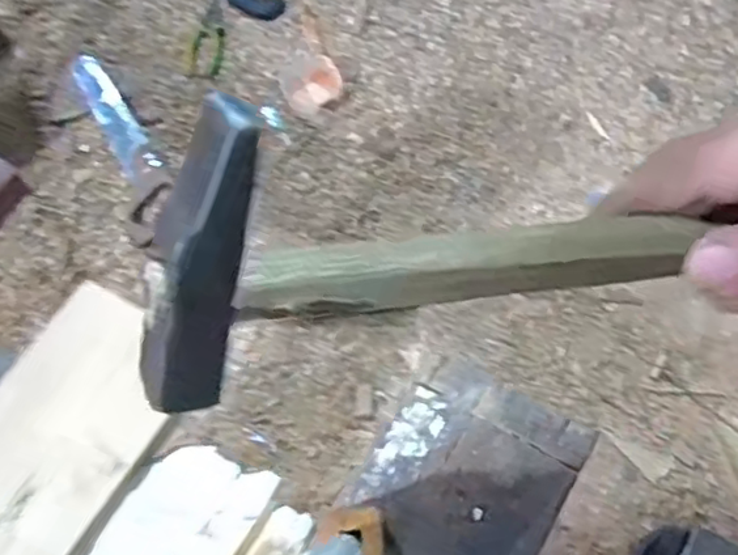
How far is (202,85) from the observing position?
4.269ft

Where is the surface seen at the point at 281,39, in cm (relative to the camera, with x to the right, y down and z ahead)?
(-15.2, -41.6, 135.2)

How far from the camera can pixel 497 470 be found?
1.753 feet

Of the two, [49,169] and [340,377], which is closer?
[340,377]

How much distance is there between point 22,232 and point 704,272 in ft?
3.923

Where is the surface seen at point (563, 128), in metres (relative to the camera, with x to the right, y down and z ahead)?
(0.322, -0.246, 1.279)

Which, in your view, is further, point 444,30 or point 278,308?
point 444,30

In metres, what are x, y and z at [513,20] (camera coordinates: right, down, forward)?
(0.254, -0.453, 1.359)

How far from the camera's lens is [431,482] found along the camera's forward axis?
1.741ft

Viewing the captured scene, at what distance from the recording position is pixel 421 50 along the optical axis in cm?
134.7

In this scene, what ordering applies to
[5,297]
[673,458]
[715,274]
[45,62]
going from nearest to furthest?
[715,274] < [673,458] < [5,297] < [45,62]

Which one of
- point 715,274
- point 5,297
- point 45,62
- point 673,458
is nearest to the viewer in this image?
point 715,274

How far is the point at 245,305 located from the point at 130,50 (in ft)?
1.723

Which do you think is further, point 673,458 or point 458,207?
point 458,207

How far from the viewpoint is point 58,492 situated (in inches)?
21.72

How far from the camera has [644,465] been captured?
106.9cm

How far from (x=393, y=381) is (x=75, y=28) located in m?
0.852

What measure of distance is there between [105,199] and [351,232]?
0.397 m

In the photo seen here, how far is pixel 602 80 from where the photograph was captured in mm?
1303

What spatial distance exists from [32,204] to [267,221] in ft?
1.270

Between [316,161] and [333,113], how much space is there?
0.310 ft

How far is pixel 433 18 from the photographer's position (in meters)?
1.369

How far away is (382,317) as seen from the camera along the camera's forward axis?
46.38 inches
